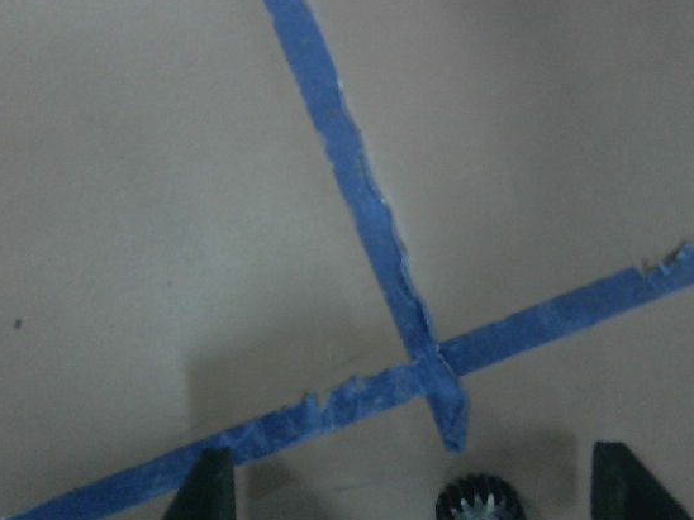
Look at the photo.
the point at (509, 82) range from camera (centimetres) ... 13.7
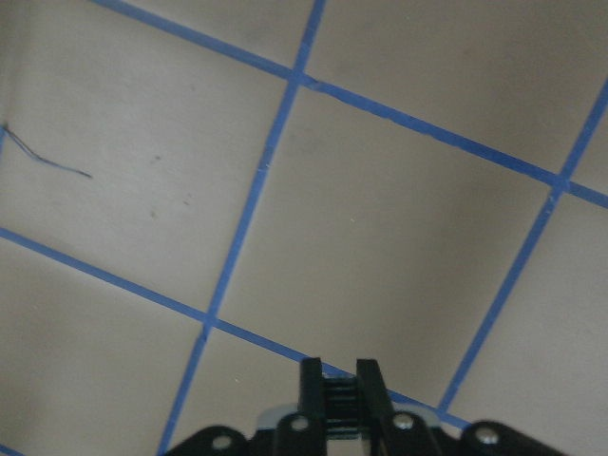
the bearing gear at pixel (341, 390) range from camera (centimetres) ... 14.5
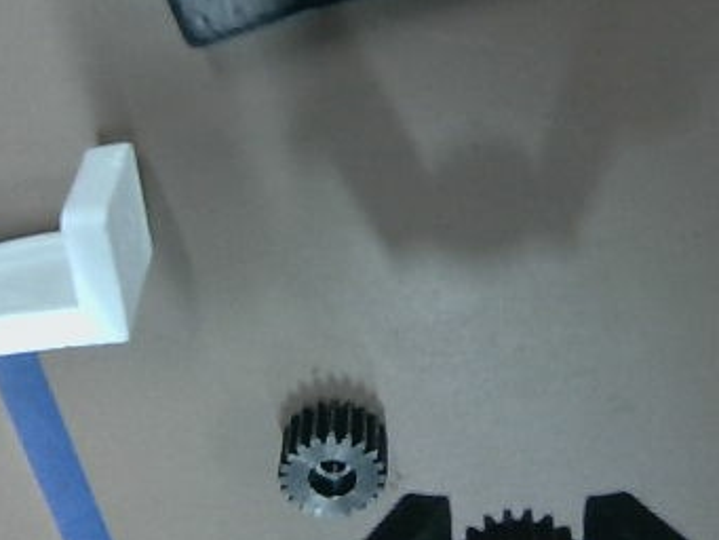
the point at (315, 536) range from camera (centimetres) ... 21.9
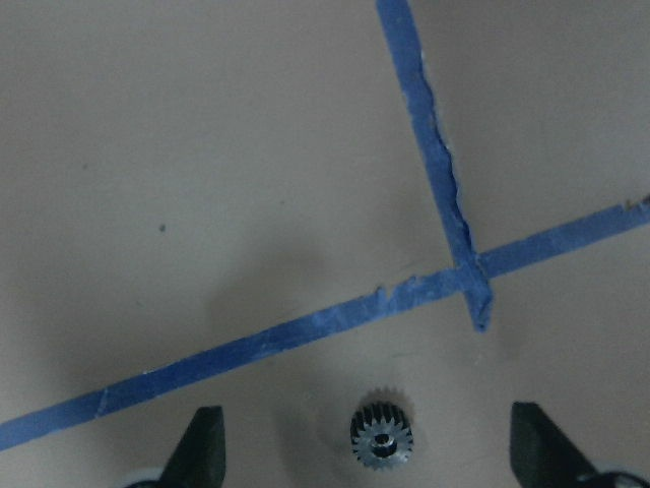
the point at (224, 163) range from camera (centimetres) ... 15.5
